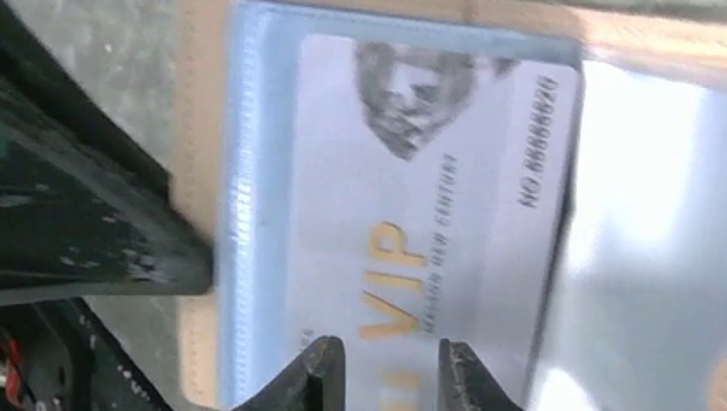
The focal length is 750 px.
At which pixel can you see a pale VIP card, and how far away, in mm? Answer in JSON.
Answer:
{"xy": [408, 225], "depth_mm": 150}

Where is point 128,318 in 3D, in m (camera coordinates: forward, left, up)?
(0.316, 0.097, -0.047)

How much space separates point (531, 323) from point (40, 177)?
105 millimetres

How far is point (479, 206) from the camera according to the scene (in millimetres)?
147

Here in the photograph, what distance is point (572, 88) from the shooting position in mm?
137

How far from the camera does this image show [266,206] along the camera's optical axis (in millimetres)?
157

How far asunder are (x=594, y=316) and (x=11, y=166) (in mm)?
121

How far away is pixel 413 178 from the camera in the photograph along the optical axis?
0.486 ft

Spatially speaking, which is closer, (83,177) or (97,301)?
(83,177)

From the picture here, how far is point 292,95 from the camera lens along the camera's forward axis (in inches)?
5.91

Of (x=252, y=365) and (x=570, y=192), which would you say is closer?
(x=570, y=192)

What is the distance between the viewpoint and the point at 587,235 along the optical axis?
14.0 centimetres

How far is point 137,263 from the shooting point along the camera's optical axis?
0.166m

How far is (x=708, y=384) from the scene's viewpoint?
0.121m

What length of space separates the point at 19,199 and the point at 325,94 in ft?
0.219

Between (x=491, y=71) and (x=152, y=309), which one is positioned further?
(x=152, y=309)

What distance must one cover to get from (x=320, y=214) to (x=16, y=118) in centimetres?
6.0

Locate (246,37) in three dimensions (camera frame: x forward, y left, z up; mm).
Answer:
(149, 22, 32)
